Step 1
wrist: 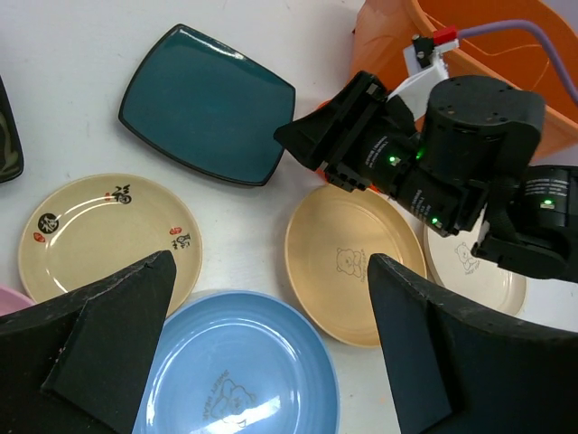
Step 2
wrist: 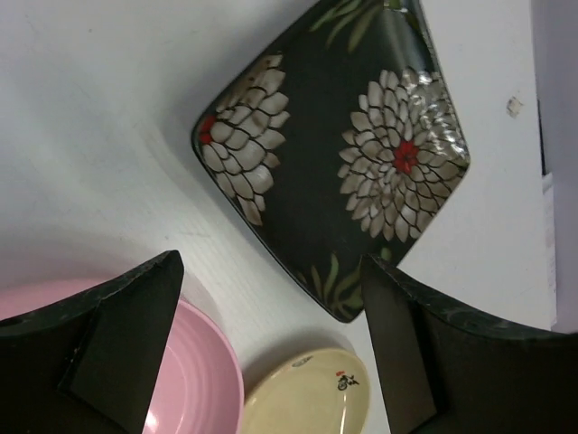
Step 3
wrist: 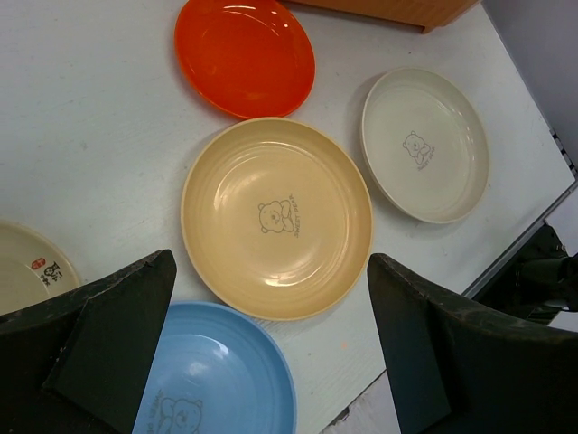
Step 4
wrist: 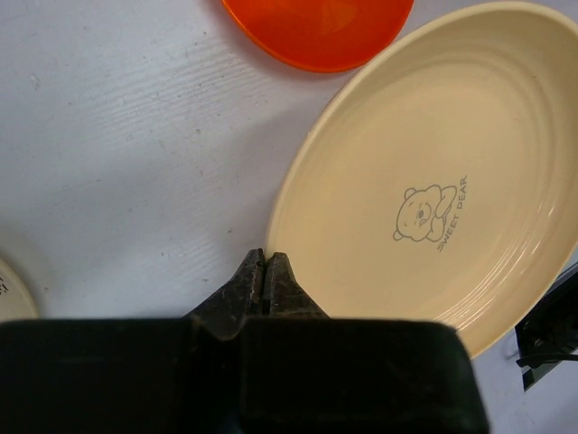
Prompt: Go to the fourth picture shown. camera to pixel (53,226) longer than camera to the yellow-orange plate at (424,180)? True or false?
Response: true

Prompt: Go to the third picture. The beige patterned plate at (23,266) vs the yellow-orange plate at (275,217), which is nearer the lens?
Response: the beige patterned plate

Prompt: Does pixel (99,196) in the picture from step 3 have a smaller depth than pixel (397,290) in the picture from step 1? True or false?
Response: false

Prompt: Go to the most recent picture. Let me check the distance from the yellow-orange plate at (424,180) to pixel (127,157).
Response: approximately 16.7 cm

